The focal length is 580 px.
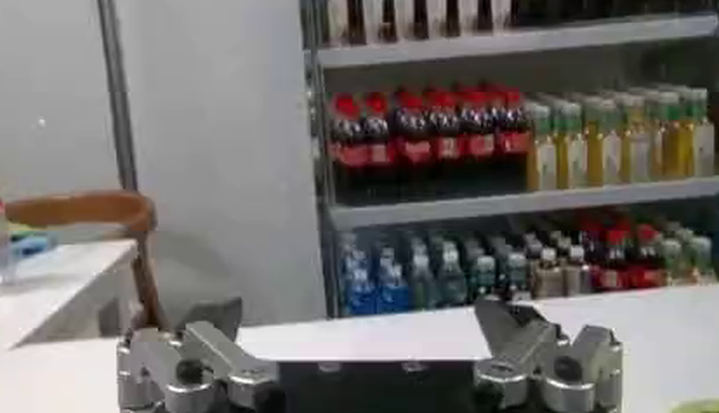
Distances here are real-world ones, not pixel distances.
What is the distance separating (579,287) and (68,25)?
65.18 inches

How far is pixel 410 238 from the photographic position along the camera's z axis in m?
1.502

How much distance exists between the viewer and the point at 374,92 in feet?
4.702

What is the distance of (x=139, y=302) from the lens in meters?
1.447

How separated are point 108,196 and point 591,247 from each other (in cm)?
128.3

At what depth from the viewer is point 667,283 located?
4.547 feet

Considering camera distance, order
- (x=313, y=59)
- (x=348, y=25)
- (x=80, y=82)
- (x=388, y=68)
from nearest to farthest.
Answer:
(x=313, y=59) → (x=348, y=25) → (x=388, y=68) → (x=80, y=82)

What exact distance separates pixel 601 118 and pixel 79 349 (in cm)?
116.6

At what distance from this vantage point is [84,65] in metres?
1.754

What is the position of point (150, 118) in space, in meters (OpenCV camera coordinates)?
(-0.679, -0.284, 1.805)

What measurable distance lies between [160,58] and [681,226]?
155.8cm

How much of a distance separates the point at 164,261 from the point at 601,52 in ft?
4.942

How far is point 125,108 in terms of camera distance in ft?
5.863

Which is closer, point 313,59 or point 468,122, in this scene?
point 313,59

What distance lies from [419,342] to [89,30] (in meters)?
1.654

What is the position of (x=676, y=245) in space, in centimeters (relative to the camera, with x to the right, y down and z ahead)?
(73.4, 8.9, 137.9)

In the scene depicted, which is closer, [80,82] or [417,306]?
[417,306]

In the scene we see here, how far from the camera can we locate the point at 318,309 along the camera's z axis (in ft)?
6.454

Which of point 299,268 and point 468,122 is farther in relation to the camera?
point 299,268

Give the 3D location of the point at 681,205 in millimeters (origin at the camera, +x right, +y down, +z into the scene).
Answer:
(825, -5, 1518)

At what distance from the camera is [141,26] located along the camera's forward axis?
68.42 inches

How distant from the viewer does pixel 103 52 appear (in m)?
1.748

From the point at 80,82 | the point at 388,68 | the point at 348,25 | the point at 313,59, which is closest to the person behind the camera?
the point at 313,59
